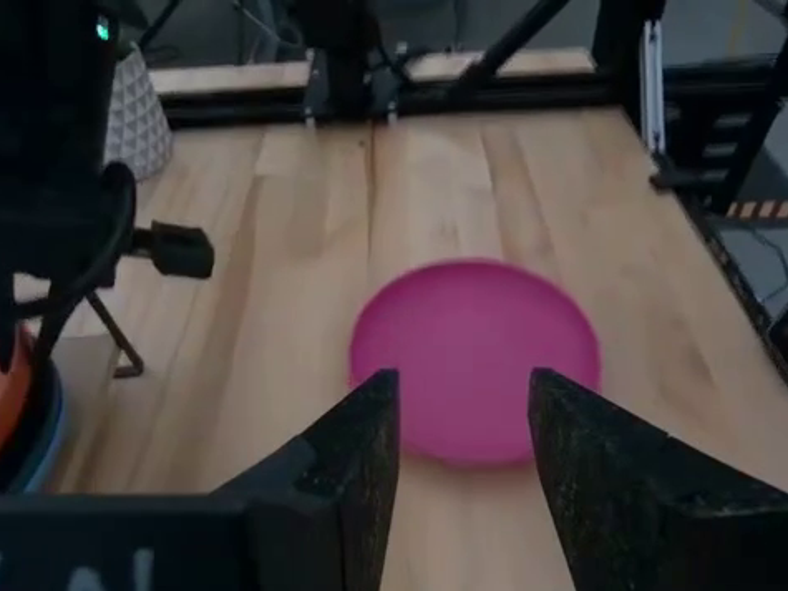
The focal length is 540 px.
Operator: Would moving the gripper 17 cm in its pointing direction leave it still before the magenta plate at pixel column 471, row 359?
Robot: Yes.
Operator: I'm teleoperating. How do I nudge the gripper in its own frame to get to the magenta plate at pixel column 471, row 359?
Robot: 2.9 cm to the right / 14.3 cm down / 31.3 cm forward.
